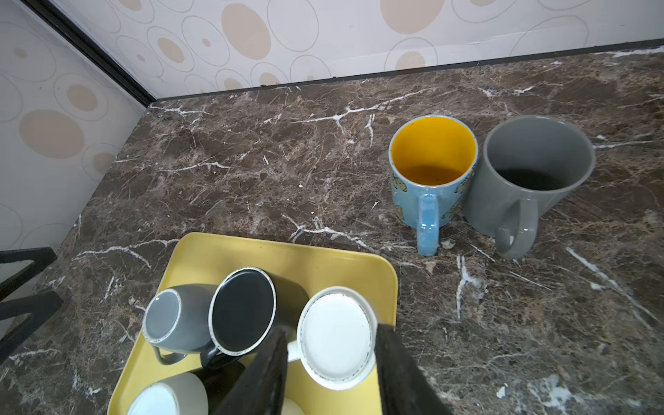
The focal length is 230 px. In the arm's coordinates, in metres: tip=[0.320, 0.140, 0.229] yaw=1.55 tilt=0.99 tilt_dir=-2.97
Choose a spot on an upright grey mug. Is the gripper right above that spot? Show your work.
Upright grey mug: at (528, 180)
Where the gripper would land: (381, 338)
Gap right in the picture ≈ 0.193 m
Gap up in the picture ≈ 0.153 m
Picture right, in the arm's axes = (cos(yaw), sin(yaw)) = (cos(1.55), sin(1.55)) = (0.021, 1.000)
Picture up, in the arm's axes = (-sin(yaw), cos(yaw)) = (-1.000, 0.021)
Move = gap right × picture right + gap up × picture up = 0.193 × (0.021, 1.000) + 0.153 × (-1.000, 0.021) = (-0.149, 0.196) m
Goal = tip + move = (0.320, 0.140) + (-0.149, 0.196) = (0.171, 0.336) m
Length of the move = √((-0.149)² + 0.196²) = 0.246 m
Lined up (within 0.02 m)? 0.246 ≥ 0.02, so no
